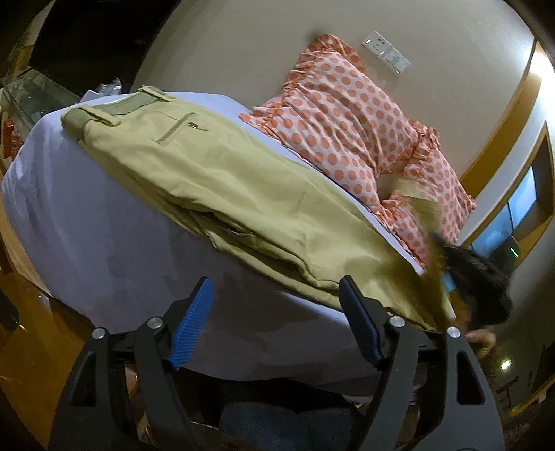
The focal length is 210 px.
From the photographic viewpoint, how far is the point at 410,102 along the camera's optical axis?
21.88 inches

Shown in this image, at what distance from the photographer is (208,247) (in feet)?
0.47

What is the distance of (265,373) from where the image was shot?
256 millimetres

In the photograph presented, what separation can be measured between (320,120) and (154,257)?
50.9cm

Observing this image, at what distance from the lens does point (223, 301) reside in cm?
17.1

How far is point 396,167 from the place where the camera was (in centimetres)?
68.0

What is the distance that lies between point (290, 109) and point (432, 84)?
588 mm

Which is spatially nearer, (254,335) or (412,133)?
(254,335)

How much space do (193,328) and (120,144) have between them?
0.418 ft

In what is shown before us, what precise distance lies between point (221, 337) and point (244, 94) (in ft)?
2.28

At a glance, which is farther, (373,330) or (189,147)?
(189,147)

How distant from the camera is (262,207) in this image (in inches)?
7.49

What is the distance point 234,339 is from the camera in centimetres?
20.2

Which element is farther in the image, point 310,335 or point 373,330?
point 310,335

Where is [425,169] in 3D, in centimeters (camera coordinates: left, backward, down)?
(-52.0, -59.7, -20.3)

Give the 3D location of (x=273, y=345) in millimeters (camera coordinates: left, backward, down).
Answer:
(4, -204, 125)

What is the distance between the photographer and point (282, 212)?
21.2 centimetres

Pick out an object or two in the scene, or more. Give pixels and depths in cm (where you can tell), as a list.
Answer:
- white socket plate [385, 52]
- khaki cotton pants [222, 187]: 15.7 cm
- pale lavender sheet [87, 222]
- orange polka-dot ruffled pillow [350, 132]: 53.5 cm
